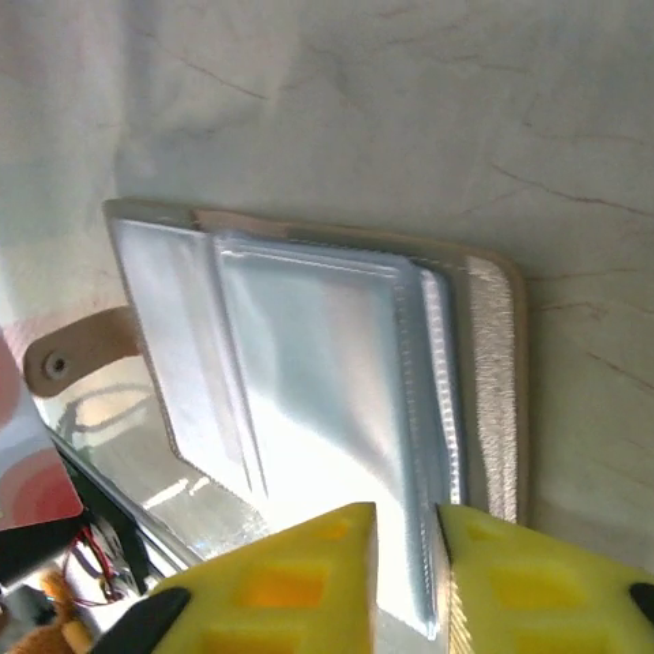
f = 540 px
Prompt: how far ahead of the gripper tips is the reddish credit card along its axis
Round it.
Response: 6 centimeters

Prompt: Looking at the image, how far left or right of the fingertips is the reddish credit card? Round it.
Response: Left 12 centimeters

